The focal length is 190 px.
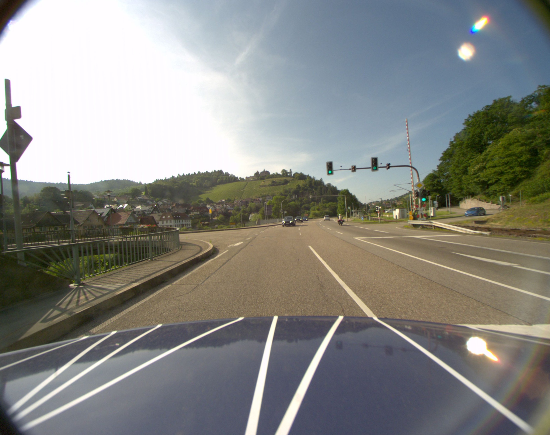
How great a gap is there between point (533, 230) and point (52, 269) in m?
30.1

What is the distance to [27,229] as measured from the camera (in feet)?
169

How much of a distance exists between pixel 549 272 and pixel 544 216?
20628 millimetres

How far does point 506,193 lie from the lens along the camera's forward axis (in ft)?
151

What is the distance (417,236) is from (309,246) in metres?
10.1

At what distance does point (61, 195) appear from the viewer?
41.3 feet

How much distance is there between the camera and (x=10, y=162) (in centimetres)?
361

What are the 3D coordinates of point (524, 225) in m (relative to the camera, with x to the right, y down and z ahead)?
(23.51, 0.56, 18.29)

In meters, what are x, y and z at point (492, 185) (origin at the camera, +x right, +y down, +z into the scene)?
(58.85, -9.17, 52.48)

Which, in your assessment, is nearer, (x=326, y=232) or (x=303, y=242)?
(x=303, y=242)

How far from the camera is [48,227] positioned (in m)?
53.9

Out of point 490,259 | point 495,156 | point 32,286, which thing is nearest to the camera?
point 32,286

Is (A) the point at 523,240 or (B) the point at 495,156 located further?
(B) the point at 495,156

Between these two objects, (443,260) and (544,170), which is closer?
(443,260)

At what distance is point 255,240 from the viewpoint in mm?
13794

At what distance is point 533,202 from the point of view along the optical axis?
900 inches

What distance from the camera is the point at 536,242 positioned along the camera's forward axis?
11011 mm

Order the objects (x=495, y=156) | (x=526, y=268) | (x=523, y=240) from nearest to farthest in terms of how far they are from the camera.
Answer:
(x=526, y=268) < (x=523, y=240) < (x=495, y=156)

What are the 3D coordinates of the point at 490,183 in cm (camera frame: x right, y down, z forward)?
(5175, -874, 4670)

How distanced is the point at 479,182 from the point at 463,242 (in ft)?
192

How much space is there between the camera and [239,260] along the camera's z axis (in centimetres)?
781

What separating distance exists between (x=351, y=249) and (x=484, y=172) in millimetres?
64392

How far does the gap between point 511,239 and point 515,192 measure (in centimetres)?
4903
